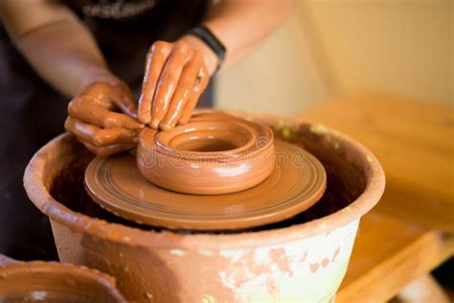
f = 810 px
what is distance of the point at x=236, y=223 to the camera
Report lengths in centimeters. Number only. 97.5
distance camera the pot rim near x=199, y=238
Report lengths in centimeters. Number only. 89.2
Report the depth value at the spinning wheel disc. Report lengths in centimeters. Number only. 99.6
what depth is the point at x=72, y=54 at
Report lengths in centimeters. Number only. 139.2
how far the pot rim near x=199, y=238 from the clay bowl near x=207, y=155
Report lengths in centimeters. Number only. 14.9
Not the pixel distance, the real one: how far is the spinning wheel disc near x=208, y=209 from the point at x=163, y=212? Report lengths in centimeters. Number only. 5.6
